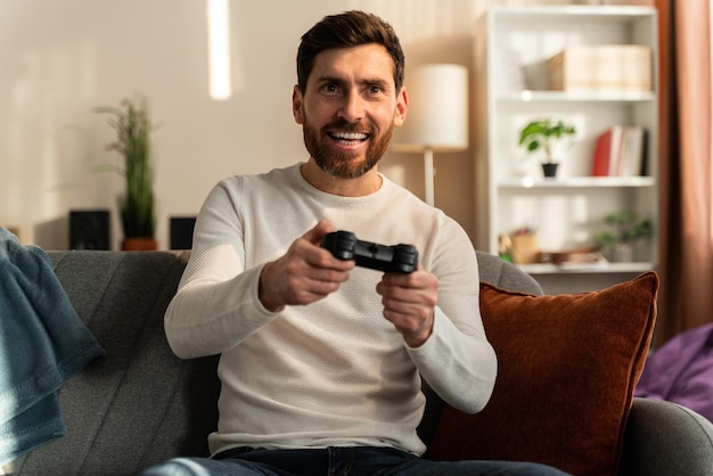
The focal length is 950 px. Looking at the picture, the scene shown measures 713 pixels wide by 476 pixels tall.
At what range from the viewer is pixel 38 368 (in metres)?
1.73

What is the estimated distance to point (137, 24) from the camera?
4.42m

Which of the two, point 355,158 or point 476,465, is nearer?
point 476,465

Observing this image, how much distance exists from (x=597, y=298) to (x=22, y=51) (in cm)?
348

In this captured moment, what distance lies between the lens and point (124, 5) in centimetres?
442

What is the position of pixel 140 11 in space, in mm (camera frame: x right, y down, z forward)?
(-1010, -1057, 4426)

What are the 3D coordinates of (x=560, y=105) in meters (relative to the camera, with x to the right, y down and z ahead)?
(0.97, -0.63, 4.50)

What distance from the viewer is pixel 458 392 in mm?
1547

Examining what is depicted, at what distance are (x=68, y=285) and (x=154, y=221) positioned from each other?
7.84 feet

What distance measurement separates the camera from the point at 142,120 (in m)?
4.35

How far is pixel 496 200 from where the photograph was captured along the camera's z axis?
14.1ft

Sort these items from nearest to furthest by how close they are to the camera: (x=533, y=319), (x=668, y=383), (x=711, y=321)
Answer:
(x=533, y=319)
(x=668, y=383)
(x=711, y=321)

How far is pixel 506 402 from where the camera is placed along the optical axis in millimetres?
1641

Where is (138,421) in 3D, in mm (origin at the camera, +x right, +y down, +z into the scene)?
(-407, 343, 1767)

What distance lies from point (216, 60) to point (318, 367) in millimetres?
3099

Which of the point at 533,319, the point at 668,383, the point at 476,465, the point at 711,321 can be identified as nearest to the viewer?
the point at 476,465

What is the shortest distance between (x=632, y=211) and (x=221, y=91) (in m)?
2.05

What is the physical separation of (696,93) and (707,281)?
0.81m

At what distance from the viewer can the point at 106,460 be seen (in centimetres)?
174

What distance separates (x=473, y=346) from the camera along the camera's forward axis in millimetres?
1577

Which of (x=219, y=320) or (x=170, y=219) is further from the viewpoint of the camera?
(x=170, y=219)

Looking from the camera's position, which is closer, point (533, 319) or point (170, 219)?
point (533, 319)

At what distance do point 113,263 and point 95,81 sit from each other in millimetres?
2700
